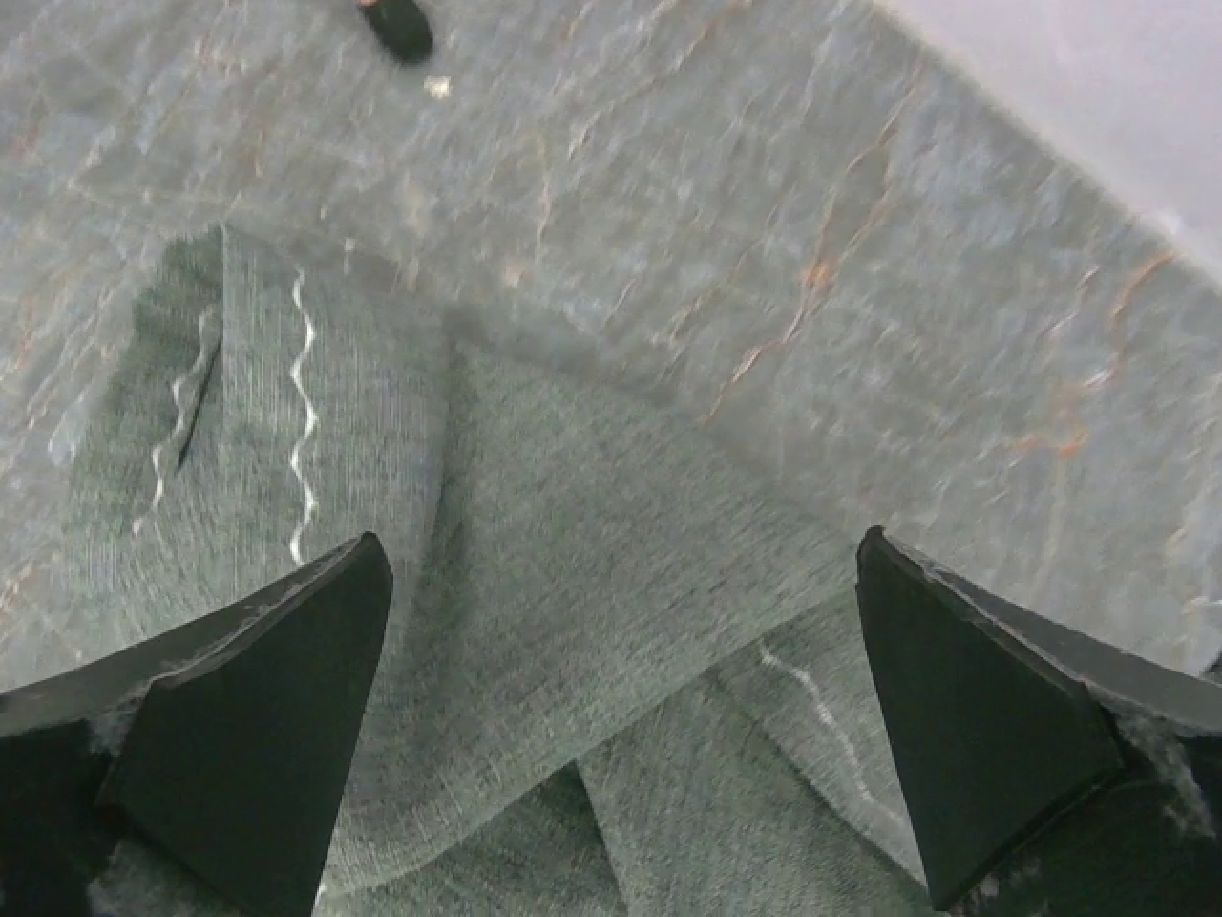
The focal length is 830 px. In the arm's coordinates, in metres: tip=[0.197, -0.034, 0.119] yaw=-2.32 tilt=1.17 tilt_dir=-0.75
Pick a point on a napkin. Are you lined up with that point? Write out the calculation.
Napkin: at (569, 612)
Spot straight below the gripper: (623, 606)
Error right in the picture ≈ -0.016 m
Error up in the picture ≈ -0.001 m
Picture right, in the arm's axes = (cos(yaw), sin(yaw)) = (cos(-2.32), sin(-2.32)) = (-0.681, -0.732)
Picture up, in the arm's axes = (-sin(yaw), cos(yaw)) = (0.732, -0.681)
Move = error right × picture right + error up × picture up = -0.016 × (-0.681, -0.732) + (-0.001) × (0.732, -0.681) = (0.010, 0.012) m
Goal = tip + move = (0.197, -0.034) + (0.010, 0.012) = (0.207, -0.022) m
Distance to move = √(0.010² + 0.012²) = 0.016 m
Lined up (within 0.02 m)? 0.016 < 0.02, so yes
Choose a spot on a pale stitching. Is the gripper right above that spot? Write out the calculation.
Pale stitching: at (310, 415)
Spot straight below the gripper: (623, 606)
Error right in the picture ≈ -0.089 m
Error up in the picture ≈ 0.053 m
Picture right, in the arm's axes = (cos(yaw), sin(yaw)) = (cos(-2.32), sin(-2.32)) = (-0.681, -0.732)
Picture up, in the arm's axes = (-sin(yaw), cos(yaw)) = (0.732, -0.681)
Move = error right × picture right + error up × picture up = -0.089 × (-0.681, -0.732) + 0.053 × (0.732, -0.681) = (0.099, 0.029) m
Goal = tip + move = (0.197, -0.034) + (0.099, 0.029) = (0.296, -0.005) m
Distance to move = √(0.099² + 0.029²) = 0.103 m
Lined up (within 0.02 m)? 0.103 ≥ 0.02, so no
